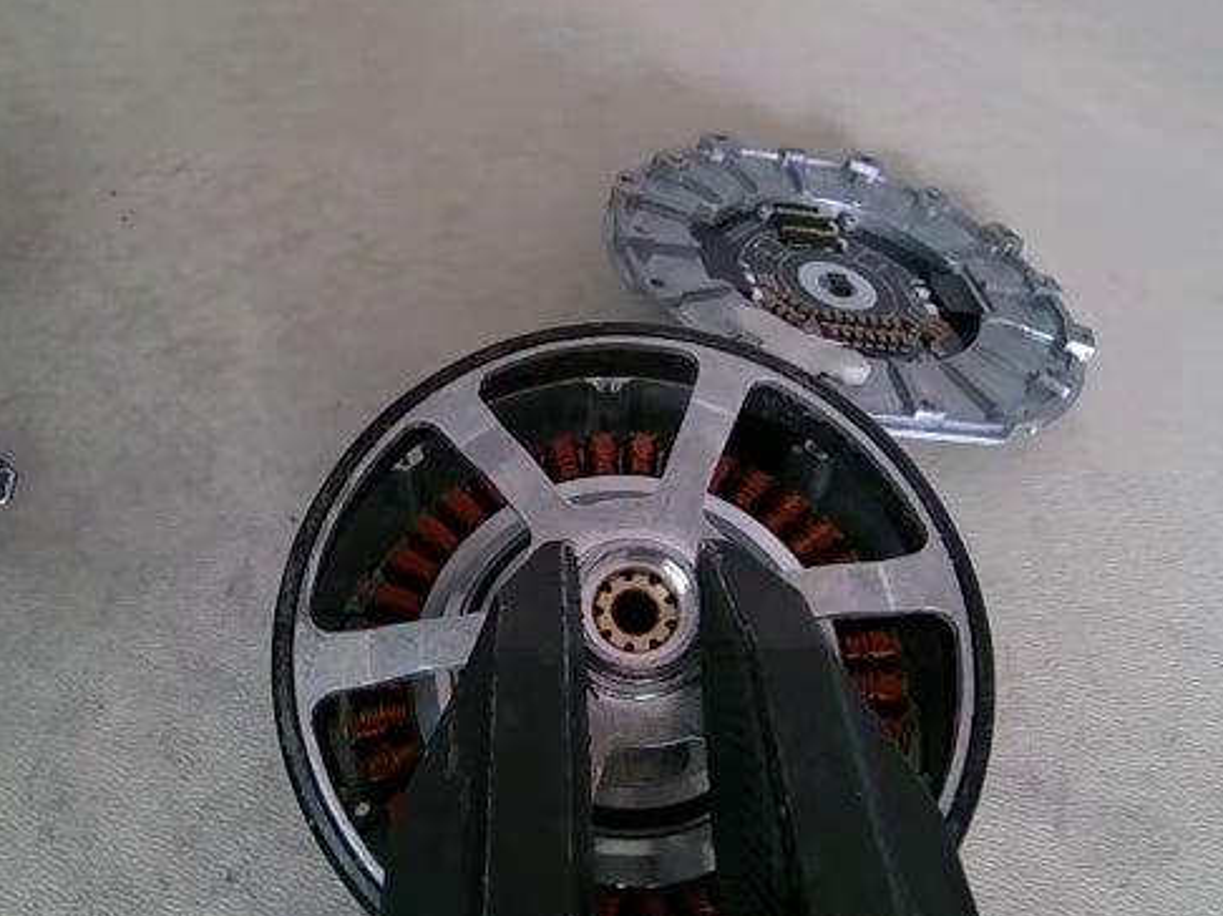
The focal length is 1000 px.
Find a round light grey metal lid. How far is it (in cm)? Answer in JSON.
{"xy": [804, 255], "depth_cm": 19.2}
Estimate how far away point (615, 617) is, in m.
0.102
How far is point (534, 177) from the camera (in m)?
0.225
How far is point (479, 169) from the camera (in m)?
0.227
